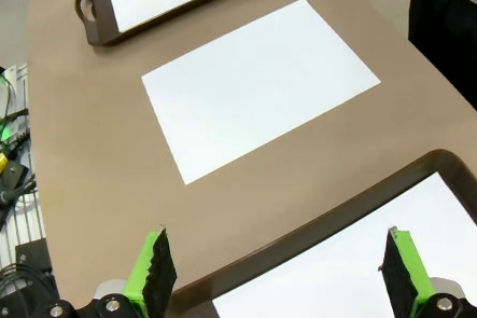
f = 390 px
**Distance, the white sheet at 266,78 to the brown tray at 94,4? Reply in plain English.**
From the white sheet at 266,78 to the brown tray at 94,4 it is 421 millimeters.

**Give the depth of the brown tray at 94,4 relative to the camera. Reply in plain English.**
The estimated depth of the brown tray at 94,4 from the camera is 696 millimeters.

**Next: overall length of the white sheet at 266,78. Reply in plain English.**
The longest visible dimension of the white sheet at 266,78 is 292 millimeters.

